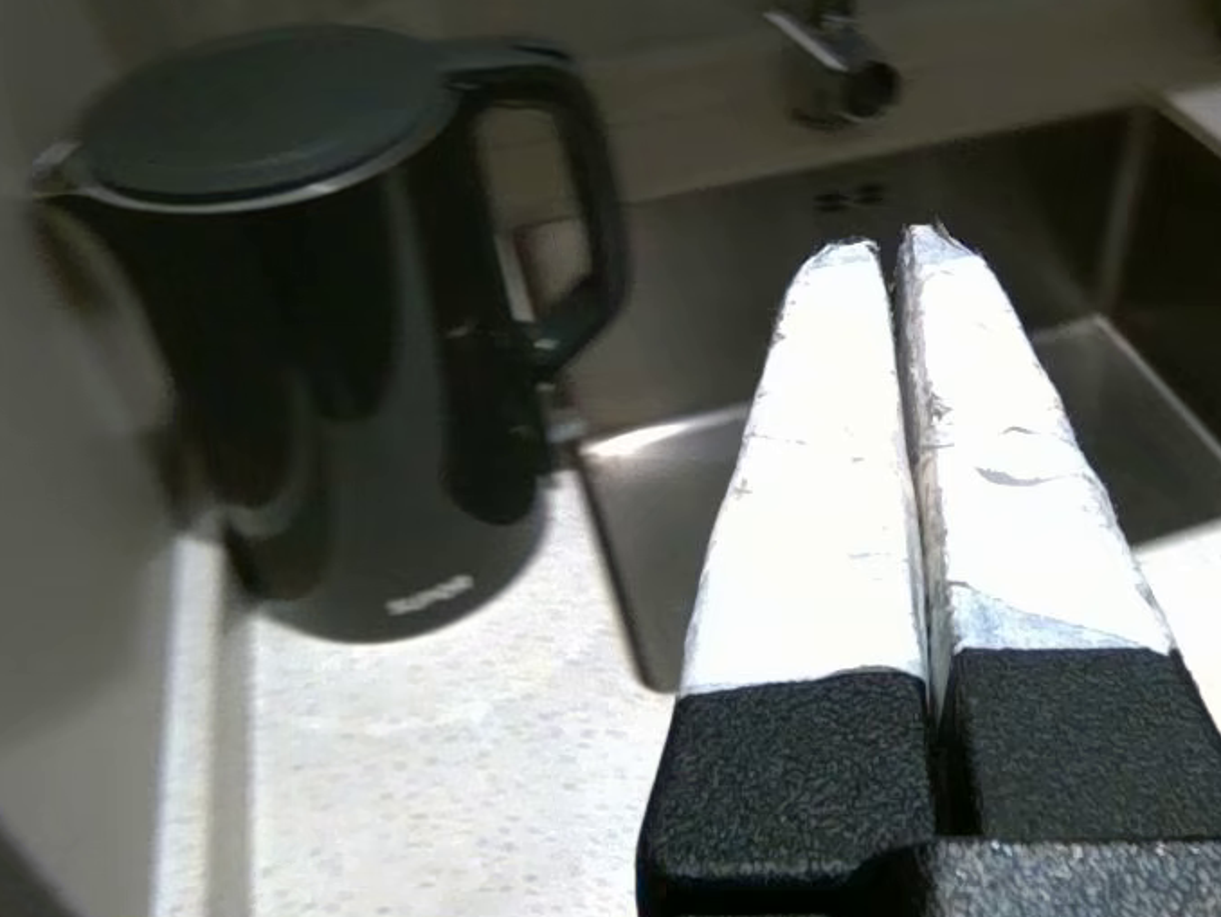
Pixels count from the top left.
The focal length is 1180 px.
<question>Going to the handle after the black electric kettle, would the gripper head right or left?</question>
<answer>Right.</answer>
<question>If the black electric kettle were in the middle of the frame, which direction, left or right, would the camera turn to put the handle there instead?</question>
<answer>Right.</answer>
